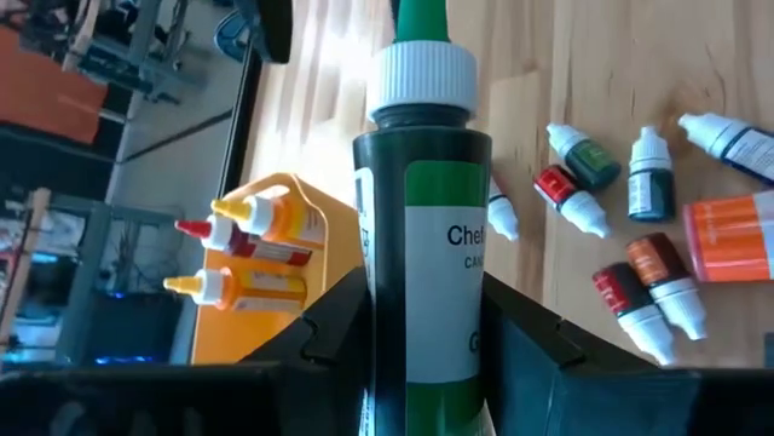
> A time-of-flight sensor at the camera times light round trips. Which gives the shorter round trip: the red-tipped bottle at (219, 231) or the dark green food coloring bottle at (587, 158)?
The dark green food coloring bottle
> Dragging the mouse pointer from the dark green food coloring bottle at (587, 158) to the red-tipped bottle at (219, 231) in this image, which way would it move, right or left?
Left
